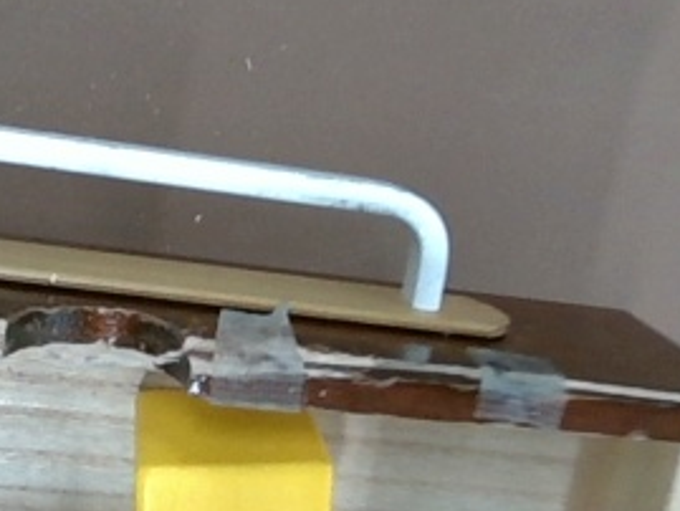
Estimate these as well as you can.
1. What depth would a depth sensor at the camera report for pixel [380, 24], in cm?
38.1 centimeters.
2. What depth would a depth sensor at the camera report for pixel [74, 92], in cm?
36.7 centimeters.
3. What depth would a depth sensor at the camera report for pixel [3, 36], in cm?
35.6 centimeters.
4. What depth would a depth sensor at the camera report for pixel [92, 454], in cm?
28.1 centimeters.
